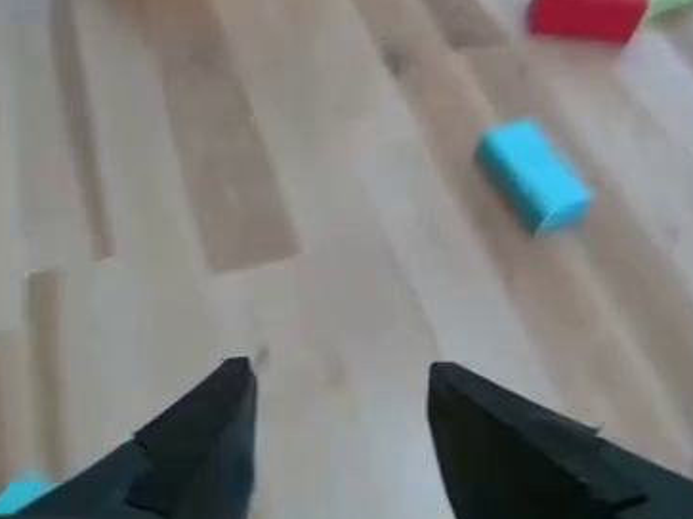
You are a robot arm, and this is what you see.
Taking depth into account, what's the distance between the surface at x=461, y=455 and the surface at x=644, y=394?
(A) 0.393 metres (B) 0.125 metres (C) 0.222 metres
C
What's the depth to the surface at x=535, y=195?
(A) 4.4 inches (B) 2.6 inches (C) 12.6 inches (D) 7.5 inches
C
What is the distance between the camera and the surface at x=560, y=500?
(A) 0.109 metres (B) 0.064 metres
B
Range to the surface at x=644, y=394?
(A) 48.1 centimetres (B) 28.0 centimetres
B
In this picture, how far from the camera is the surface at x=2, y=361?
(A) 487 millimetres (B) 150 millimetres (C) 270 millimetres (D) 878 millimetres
C
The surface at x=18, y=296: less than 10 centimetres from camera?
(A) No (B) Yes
A
